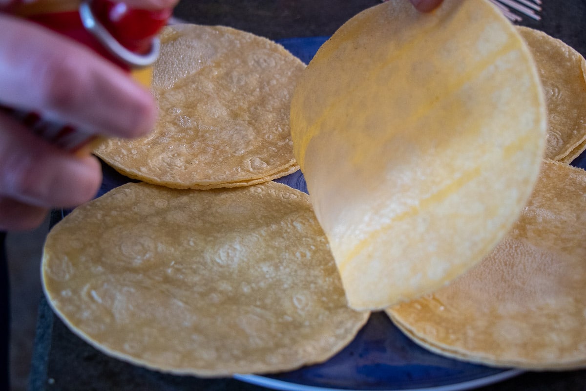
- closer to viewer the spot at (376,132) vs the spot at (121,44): the spot at (121,44)
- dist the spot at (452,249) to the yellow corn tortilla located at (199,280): 4.6 in
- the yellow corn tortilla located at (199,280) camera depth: 15.0 in
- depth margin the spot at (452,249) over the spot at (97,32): 2.2 in
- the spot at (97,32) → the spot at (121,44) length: 0.4 in
